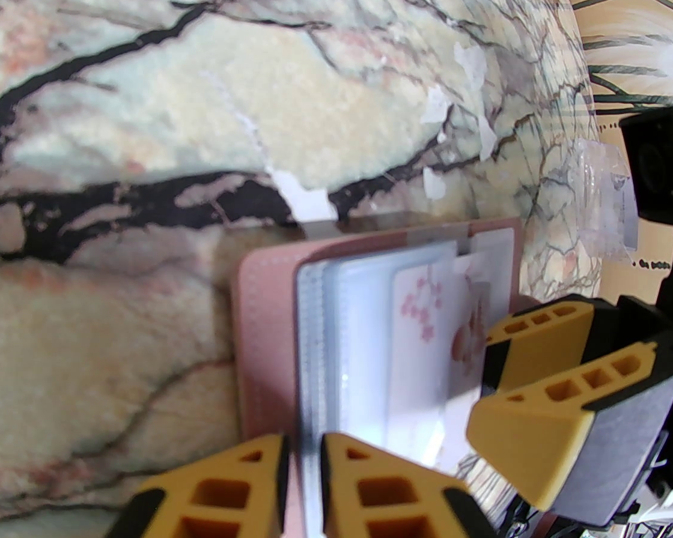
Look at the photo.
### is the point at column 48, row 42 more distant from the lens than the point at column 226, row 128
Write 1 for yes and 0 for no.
0

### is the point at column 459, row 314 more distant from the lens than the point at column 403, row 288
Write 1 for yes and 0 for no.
1

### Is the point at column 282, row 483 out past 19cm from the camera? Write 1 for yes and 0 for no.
0

